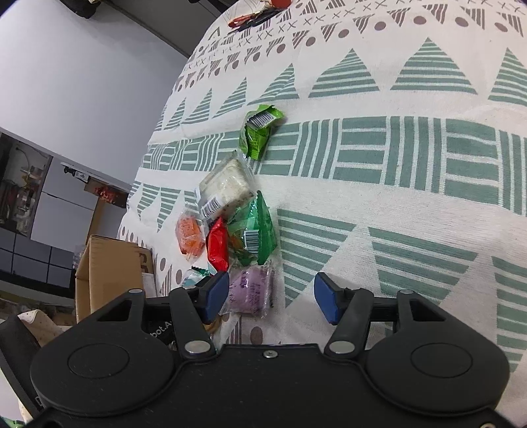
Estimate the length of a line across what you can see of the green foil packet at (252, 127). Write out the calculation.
Actual size ≈ 2.8 cm
Endpoints: (243, 122), (269, 136)
Apparent size = sqrt((269 - 243)^2 + (136 - 122)^2) = 30 px
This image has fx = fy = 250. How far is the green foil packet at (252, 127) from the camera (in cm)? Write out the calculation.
Depth = focal length * actual size / apparent size = 250 * 2.8 / 30 = 23.3 cm
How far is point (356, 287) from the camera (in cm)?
14.1
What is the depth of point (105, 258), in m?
0.26
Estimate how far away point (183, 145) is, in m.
0.36
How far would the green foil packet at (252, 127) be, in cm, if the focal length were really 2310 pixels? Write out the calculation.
Depth = focal length * actual size / apparent size = 2310 * 2.8 / 30 = 215.6 cm
